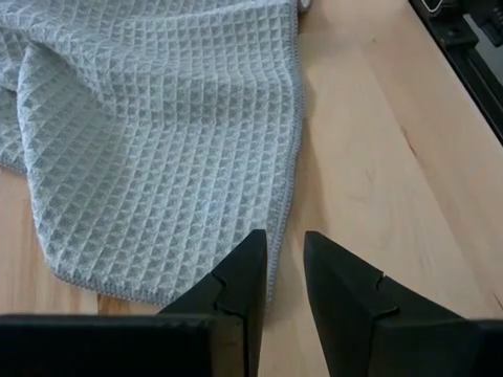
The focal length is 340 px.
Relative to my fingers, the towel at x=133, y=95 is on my left.
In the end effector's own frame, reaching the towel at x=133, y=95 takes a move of 0.081 m to the left, 0.041 m up and 0.108 m forward.
